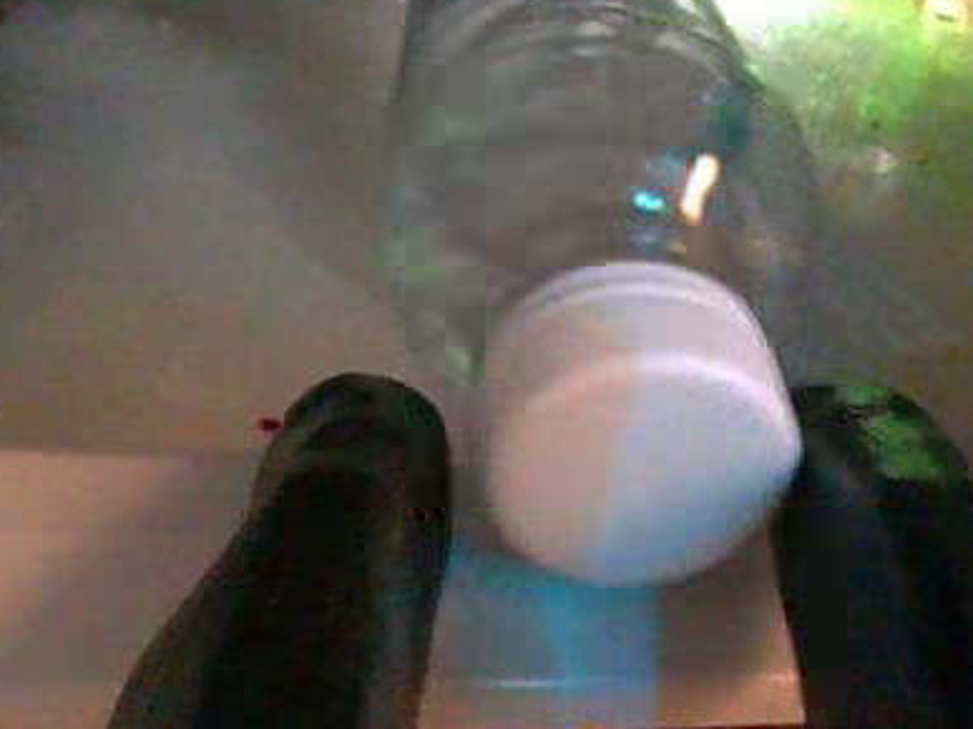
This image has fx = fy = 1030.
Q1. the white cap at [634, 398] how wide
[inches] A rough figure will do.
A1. Approx. 1 inch

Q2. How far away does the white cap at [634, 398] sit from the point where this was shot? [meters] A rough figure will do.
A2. Approx. 0.08 meters

